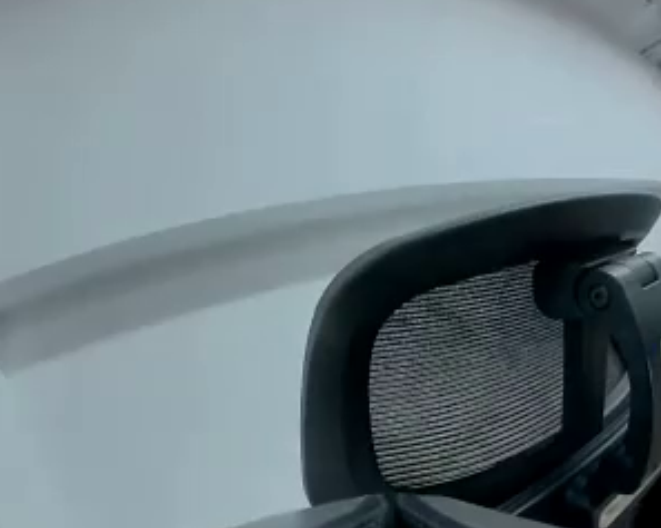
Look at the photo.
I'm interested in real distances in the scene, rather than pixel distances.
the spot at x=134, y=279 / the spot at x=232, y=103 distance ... 51.4 cm.
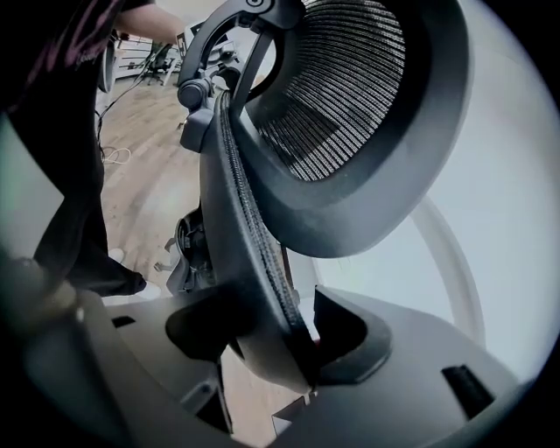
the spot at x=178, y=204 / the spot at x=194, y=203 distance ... 16.7 cm.
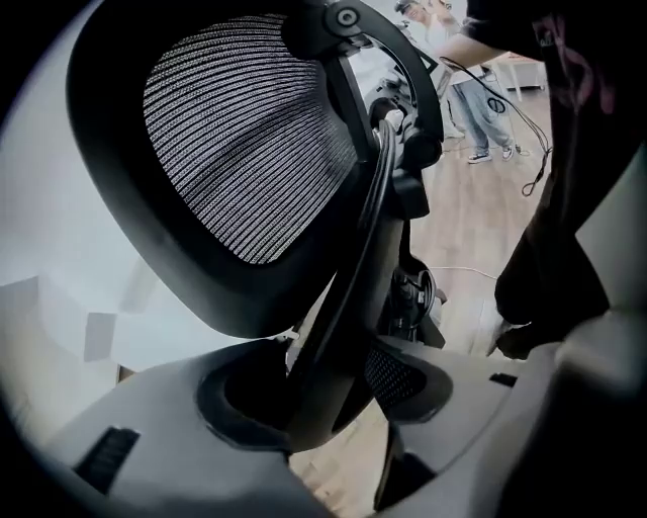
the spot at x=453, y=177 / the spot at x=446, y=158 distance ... 41.8 cm.
